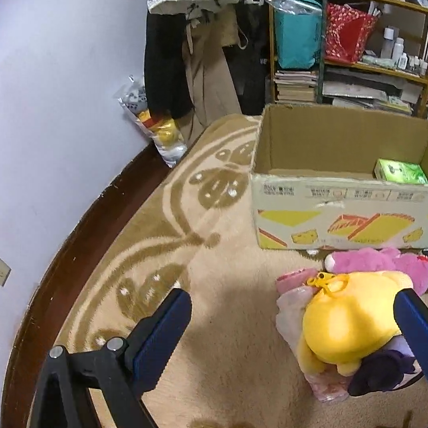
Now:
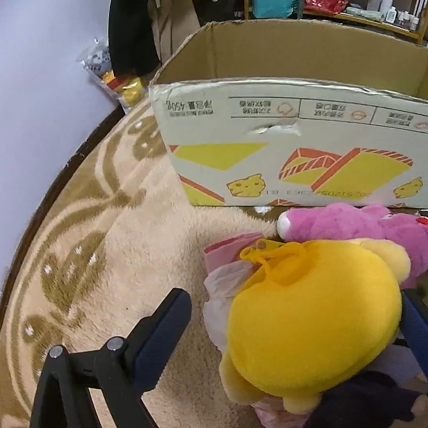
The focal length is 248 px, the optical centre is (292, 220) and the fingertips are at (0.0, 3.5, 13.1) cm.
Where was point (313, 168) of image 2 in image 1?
[350, 226]
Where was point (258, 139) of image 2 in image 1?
[318, 209]
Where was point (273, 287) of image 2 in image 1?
[331, 301]
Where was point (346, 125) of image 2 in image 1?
[372, 201]
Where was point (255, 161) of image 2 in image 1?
[313, 221]
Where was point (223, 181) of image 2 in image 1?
[289, 233]
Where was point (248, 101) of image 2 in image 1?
[316, 189]
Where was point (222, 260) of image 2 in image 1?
[291, 286]
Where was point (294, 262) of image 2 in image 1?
[342, 286]
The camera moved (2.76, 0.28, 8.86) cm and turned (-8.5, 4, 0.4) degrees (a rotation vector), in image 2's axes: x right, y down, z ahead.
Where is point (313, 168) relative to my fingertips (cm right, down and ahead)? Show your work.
Match in image 1: (350, 226)
Lens distortion: small
Without the rotation = (350, 226) rotated by (8.5, -4, -0.4) degrees = (332, 189)
Parallax in y = 189 − 168 = 21 px
Pixels from centre = 189 − 220 = -31 px
Depth = (focal length × move down − pixels from centre × move ahead) / parallax = (248 × 0.28 − (-31) × 8.86) / 21 = (69.44 − (-274.66)) / 21 = 344.1 / 21 = 16.4 cm
Right of the camera = (x − centre x) × depth / focal length = (313 − 292) × 16.4 / 248 = 1.4 cm
Down from the camera = (y − centre y) × depth / focal length = (168 − 220) × 16.4 / 248 = -3.4 cm
From the fingertips = (right, down, depth) − fingertips = (1.4, -3.4, 16.4) − (0.0, 3.5, 13.1) = (1.4, -6.9, 3.3) cm
Between the fingers? no
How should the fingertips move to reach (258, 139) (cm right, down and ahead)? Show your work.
Match in image 1: (318, 209)
Lens distortion: small
Without the rotation = (318, 209) rotated by (8.5, -4, -0.4) degrees = (301, 172)
Parallax in x = 301 − 258 = 43 px
Pixels from centre = 301 − 292 = 9 px
Depth = (focal length × move right − pixels from centre × move ahead) / parallax = (248 × 2.76 − 9 × 8.86) / 43 = (684.48 − 79.74) / 43 = 604.74 / 43 = 14.1 cm
Right of the camera ≈ -2.0 cm
Down from the camera ≈ -4.8 cm
From the fingertips = (right, down, depth) − fingertips = (-2.0, -4.8, 14.1) − (0.0, 3.5, 13.1) = (-2.0, -8.3, 1.0) cm
Between the fingers? no
